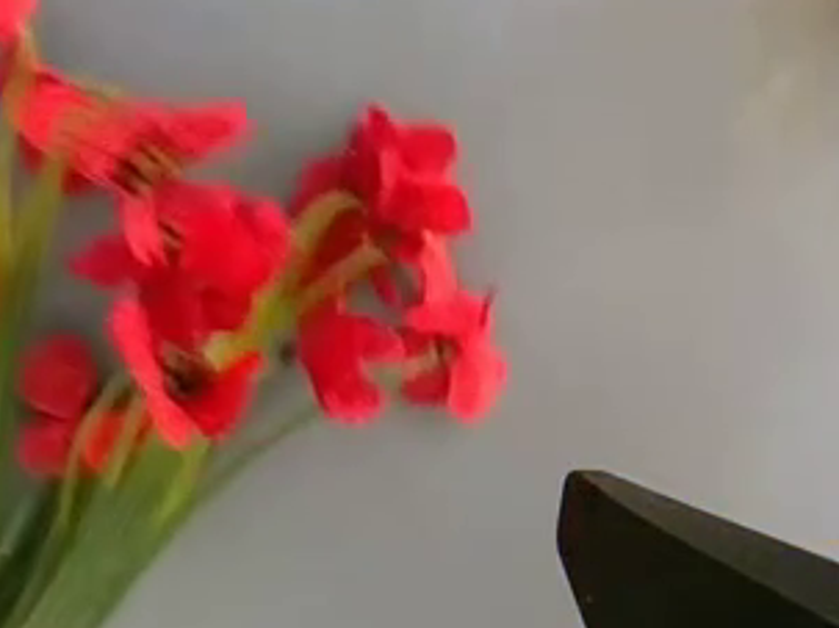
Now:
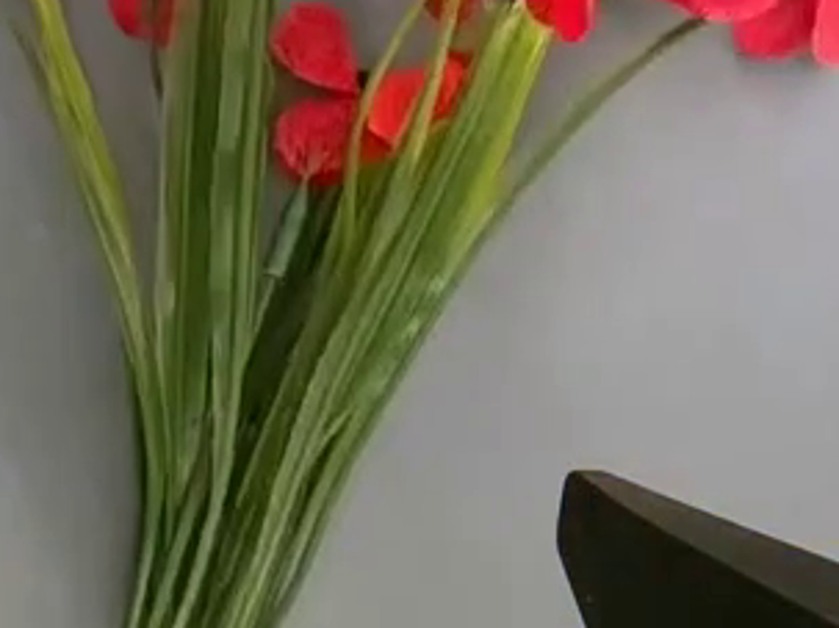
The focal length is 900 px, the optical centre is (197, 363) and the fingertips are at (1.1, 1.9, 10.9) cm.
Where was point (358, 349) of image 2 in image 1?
[64, 609]
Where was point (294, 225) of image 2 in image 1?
[19, 519]
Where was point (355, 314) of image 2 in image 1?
[61, 586]
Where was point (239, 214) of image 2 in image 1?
out of view
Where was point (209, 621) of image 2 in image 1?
out of view
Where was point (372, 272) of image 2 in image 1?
[75, 558]
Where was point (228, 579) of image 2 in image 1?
out of view
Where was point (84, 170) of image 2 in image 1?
out of view
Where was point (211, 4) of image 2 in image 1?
out of view
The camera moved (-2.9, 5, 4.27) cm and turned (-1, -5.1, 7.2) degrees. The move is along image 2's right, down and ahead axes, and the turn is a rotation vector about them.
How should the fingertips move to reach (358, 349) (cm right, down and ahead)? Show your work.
In image 1: (64, 609)
Lens distortion: small
With the camera's turn undone = (64, 609) rotated by (1, 5.1, -7.2) degrees = (176, 600)
Disparity in y = 600 − 349 = 251 px
Pixels from centre = 600 − 363 = 237 px
Depth = (focal length × move down − pixels from centre × move ahead) / disparity = (900 × 5 − 237 × 4.27) / 251 = (4500 − 1011.99) / 251 = 3488.01 / 251 = 13.9 cm
Right of the camera = (x − centre x) × depth / focal length = (358 − 197) × 13.9 / 900 = 2.5 cm
Down from the camera = (y − centre y) × depth / focal length = (349 − 363) × 13.9 / 900 = -0.2 cm
From the fingertips = (right, down, depth) − fingertips = (2.5, -0.2, 13.9) − (1.1, 1.9, 10.9) = (1.4, -2.1, 3.0) cm
Would closing now pinch that exact spot? no
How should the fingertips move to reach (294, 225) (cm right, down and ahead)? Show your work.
In image 1: (19, 519)
Lens distortion: small
With the camera's turn undone = (19, 519) rotated by (1, 5.1, -7.2) degrees = (121, 517)
Disparity in y = 517 − 225 = 292 px
Pixels from centre = 517 − 363 = 154 px
Depth = (focal length × move down − pixels from centre × move ahead) / disparity = (900 × 5 − 154 × 4.27) / 292 = (4500 − 657.58) / 292 = 3842.42 / 292 = 13.2 cm
Right of the camera = (x − centre x) × depth / focal length = (294 − 197) × 13.2 / 900 = 1.4 cm
Down from the camera = (y − centre y) × depth / focal length = (225 − 363) × 13.2 / 900 = -2.0 cm
From the fingertips = (right, down, depth) − fingertips = (1.4, -2.0, 13.2) − (1.1, 1.9, 10.9) = (0.3, -3.9, 2.3) cm
Would closing now pinch that exact spot? no
